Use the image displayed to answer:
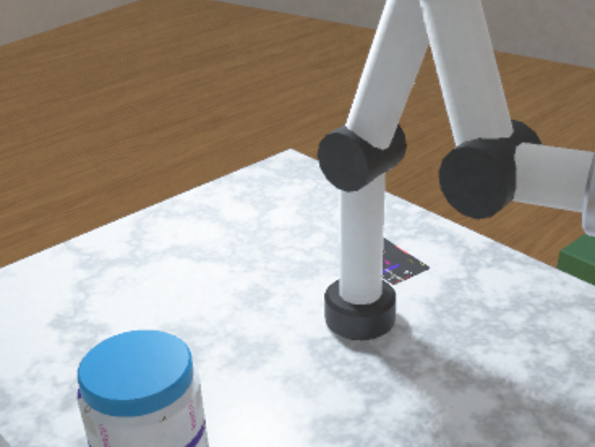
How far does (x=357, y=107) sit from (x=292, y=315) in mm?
243

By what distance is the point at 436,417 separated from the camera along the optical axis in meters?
0.66

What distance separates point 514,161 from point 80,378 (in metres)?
0.32

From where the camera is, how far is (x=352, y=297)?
739 millimetres

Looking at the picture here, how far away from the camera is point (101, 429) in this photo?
0.50 meters

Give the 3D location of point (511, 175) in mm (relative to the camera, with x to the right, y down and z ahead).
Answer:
(143, -32, 521)

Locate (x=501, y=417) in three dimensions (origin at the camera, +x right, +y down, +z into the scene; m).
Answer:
(0.174, 0.165, 0.655)

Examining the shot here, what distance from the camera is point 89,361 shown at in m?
0.52

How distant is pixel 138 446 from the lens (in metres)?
0.51

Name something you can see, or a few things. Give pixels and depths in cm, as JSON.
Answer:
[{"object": "jar", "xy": [146, 434], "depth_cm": 50.1}]

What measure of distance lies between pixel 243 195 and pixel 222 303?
0.763 ft

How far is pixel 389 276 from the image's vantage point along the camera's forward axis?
84.1cm

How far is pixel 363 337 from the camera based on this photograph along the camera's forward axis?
0.74m

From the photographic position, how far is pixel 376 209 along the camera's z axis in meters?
0.69
